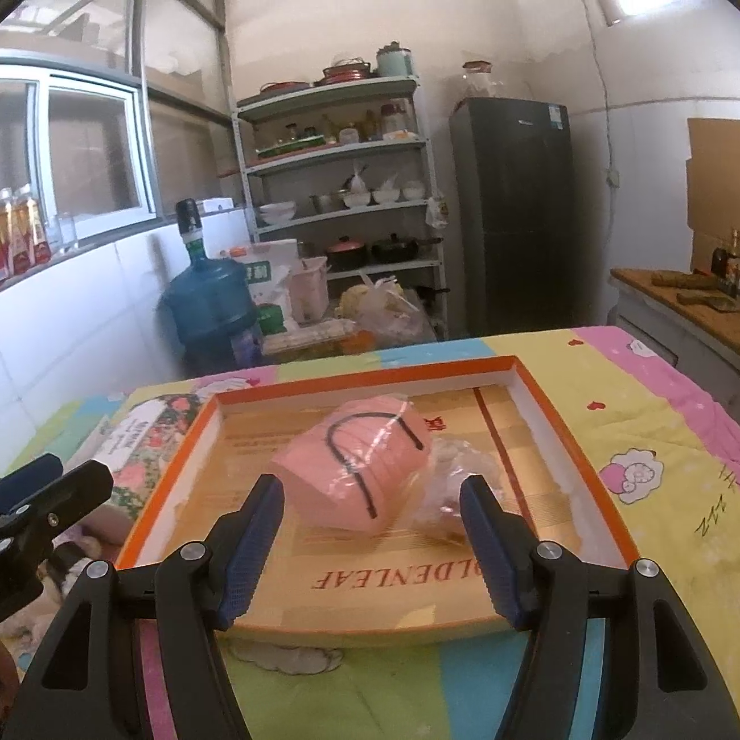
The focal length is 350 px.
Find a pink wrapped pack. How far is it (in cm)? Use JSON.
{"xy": [360, 461], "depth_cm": 19.6}
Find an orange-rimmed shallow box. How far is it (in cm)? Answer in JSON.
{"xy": [371, 376], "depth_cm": 31.8}
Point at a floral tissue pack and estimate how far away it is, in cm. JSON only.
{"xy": [149, 439], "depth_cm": 23.2}
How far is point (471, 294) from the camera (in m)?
1.97
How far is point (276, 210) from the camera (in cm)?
166.1
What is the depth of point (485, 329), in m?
1.83
